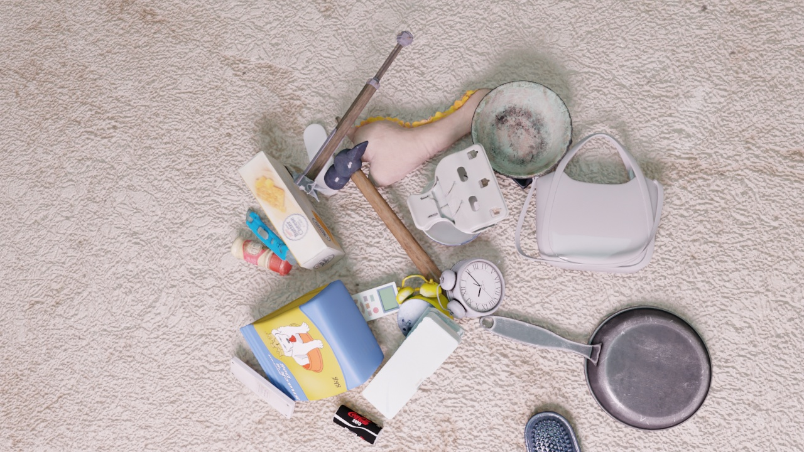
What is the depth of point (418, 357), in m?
0.864
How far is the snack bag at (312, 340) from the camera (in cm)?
93.6
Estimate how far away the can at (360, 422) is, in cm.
94.6
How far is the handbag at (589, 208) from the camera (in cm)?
89.7
